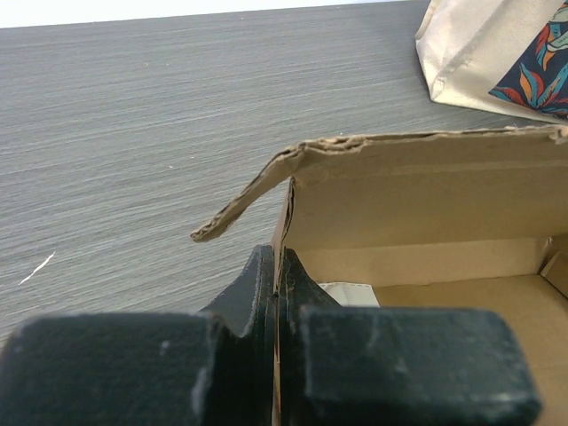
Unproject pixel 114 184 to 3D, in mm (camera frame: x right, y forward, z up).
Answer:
(-126, 257, 23)

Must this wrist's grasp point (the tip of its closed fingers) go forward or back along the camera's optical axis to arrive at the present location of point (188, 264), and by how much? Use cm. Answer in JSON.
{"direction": "forward", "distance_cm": 7.4}

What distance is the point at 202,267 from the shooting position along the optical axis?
0.731 feet

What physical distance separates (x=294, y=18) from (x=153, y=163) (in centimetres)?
31.8

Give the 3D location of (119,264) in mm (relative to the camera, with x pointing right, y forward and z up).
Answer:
(-104, 218, -31)

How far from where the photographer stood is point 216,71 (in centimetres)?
36.6

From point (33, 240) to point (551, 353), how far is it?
33.0cm

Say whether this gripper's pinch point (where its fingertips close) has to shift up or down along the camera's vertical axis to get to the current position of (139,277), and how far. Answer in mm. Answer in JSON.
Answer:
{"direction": "down", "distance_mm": 20}

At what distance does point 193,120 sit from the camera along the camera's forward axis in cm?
31.3

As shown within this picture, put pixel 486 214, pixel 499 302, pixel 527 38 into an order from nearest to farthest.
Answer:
pixel 486 214, pixel 499 302, pixel 527 38

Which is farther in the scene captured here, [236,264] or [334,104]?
[334,104]

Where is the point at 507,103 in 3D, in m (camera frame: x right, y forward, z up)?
(0.234, 0.363, 0.117)

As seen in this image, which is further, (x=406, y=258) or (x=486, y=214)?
(x=406, y=258)

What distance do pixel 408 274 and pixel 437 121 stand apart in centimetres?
19.7

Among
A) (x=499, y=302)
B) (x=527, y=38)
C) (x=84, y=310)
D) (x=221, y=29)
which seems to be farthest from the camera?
(x=221, y=29)

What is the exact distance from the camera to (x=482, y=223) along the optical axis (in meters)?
0.186

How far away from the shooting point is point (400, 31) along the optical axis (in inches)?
18.77

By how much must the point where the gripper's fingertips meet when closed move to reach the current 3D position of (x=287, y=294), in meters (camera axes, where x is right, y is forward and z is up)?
(0.004, -0.056, -0.003)

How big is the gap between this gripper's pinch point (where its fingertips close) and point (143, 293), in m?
0.105

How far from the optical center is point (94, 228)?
0.762ft

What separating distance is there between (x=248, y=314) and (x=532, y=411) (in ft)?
0.187

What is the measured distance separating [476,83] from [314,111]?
0.569 feet

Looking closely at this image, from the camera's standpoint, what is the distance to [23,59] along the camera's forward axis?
0.344 meters

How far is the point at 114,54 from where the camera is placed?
36.6 cm

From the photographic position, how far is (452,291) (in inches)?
9.12

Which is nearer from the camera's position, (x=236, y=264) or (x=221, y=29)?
(x=236, y=264)

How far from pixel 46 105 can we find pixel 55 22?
16.4cm
